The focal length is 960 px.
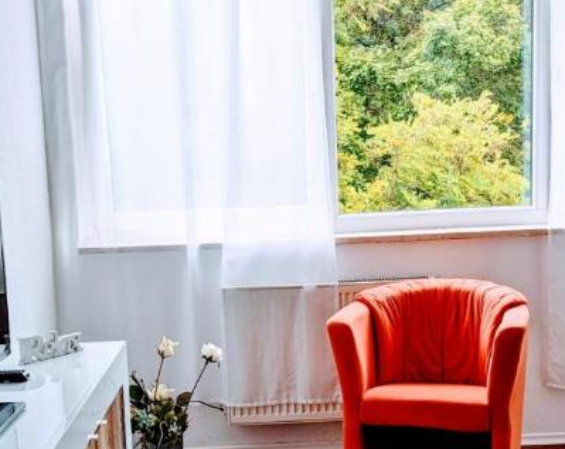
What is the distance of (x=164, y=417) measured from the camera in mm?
3257

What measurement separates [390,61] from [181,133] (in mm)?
944

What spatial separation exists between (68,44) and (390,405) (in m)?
1.89

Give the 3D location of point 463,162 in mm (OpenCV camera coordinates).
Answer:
(787, -269, 4120)

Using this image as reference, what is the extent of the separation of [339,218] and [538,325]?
972mm

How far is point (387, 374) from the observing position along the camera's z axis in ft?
11.9

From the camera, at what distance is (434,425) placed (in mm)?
3290

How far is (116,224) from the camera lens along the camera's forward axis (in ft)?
13.0

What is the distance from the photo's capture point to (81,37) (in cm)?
386

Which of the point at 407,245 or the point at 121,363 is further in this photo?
the point at 407,245

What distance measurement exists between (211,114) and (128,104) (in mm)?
333

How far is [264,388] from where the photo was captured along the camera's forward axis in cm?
395

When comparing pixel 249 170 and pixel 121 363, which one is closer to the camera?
pixel 121 363

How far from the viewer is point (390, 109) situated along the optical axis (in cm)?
409

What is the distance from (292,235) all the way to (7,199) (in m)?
1.12

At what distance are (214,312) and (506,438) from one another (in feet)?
4.44

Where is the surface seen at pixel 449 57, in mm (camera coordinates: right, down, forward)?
(715, -710, 4075)

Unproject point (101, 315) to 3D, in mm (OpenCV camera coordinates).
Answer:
(-749, 379, 4004)

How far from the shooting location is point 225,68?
12.5ft

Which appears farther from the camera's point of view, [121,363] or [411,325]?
[411,325]

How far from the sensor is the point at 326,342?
12.9ft
